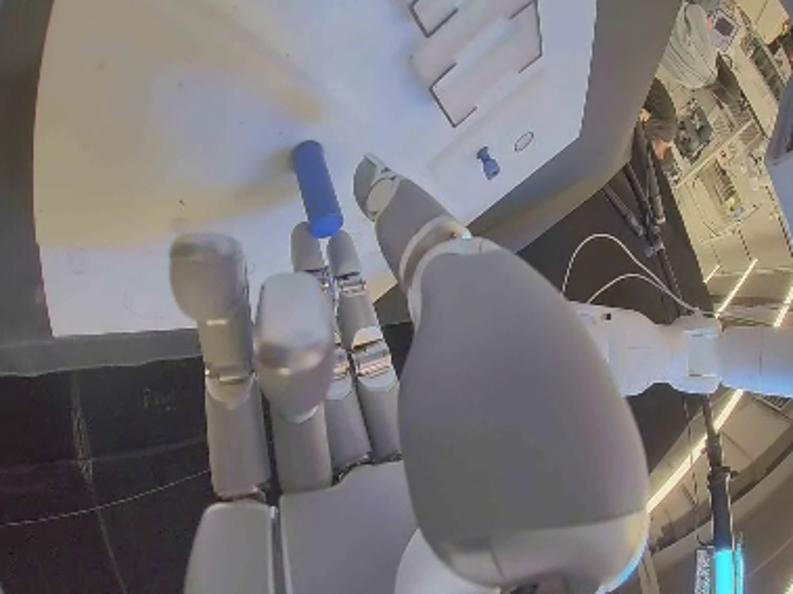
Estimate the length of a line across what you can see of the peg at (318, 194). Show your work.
Real span ≈ 4.6 cm
Endpoints: (304, 141), (330, 238)
Apparent span = √((330 - 304)² + (238 - 141)²) = 100 px
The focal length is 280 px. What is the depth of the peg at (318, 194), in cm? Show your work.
Distance from the camera = focal length · real span / apparent span = 280 · 4.6 / 100 = 12.9 cm
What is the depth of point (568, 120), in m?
0.259
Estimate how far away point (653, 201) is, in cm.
57.6
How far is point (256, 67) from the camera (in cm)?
9.1
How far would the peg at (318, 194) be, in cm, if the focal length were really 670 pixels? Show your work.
Distance from the camera = focal length · real span / apparent span = 670 · 4.6 / 100 = 30.8 cm
